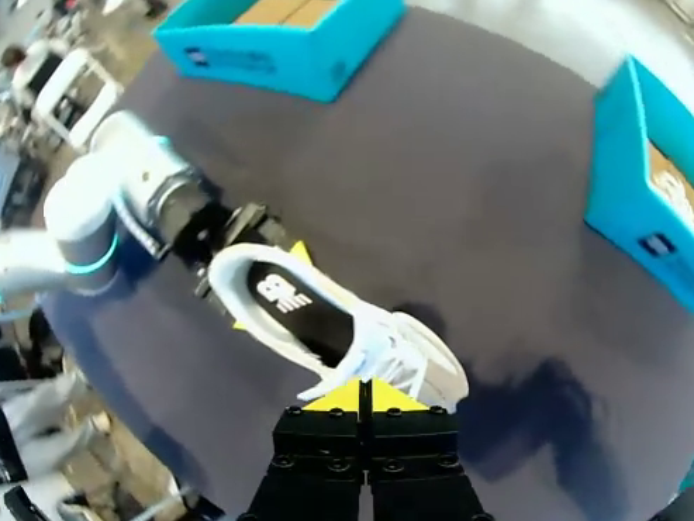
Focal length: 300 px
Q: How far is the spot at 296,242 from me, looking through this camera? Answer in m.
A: 0.324m
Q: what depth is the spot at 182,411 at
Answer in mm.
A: 349mm
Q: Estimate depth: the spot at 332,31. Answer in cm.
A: 29.1cm
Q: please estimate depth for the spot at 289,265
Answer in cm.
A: 27.7cm
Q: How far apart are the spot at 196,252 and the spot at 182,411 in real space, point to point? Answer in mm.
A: 253mm
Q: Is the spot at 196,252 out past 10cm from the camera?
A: Yes
